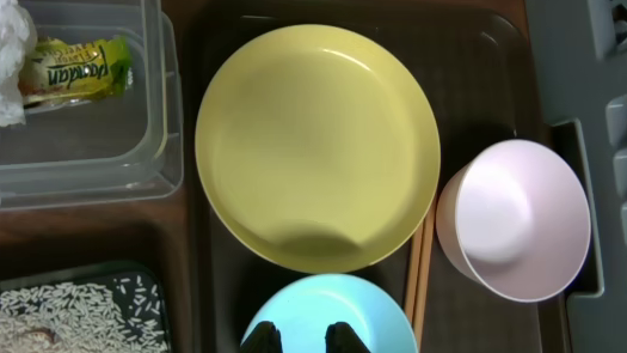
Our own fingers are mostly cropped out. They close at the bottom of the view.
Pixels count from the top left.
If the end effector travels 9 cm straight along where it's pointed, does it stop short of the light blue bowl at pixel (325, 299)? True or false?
true
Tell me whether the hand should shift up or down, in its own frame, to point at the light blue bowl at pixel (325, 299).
down
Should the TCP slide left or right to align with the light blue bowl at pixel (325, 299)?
right
